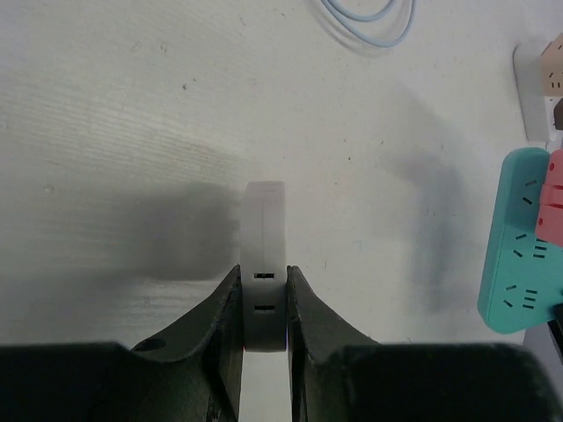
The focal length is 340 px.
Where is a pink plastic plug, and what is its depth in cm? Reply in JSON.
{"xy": [550, 217], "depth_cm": 23.5}
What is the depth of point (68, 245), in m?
0.137
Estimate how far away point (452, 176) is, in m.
0.353
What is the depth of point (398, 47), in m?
0.265
